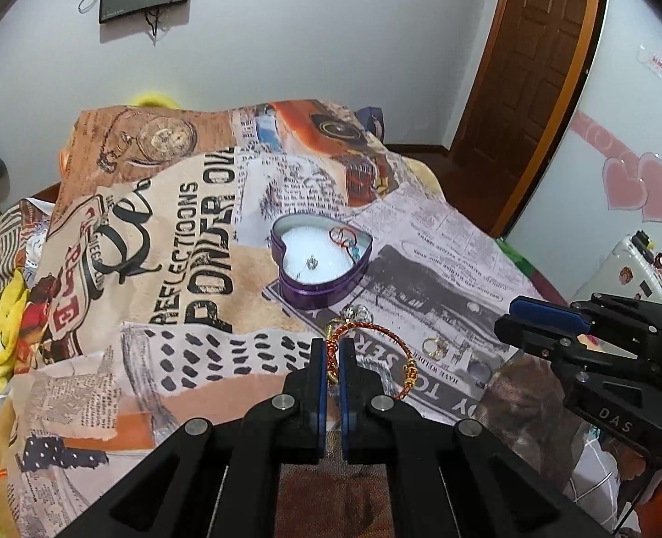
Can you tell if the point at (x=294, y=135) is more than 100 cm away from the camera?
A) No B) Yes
A) No
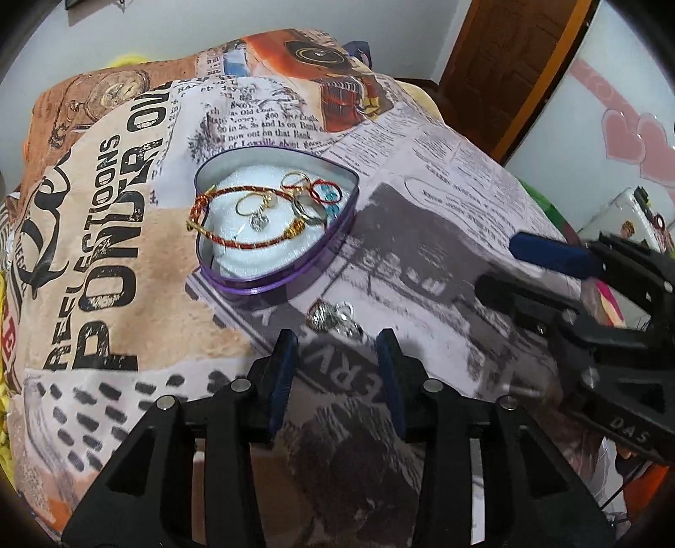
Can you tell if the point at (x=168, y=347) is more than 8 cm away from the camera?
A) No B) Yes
B) Yes
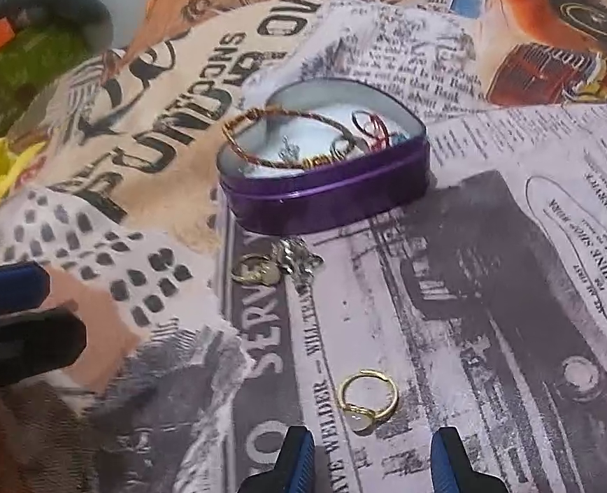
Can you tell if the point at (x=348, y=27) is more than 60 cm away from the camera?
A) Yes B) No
B) No
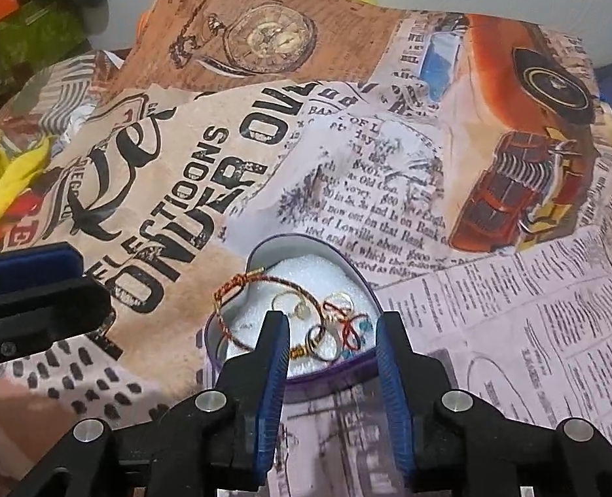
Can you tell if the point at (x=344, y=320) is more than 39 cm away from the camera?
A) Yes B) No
B) No
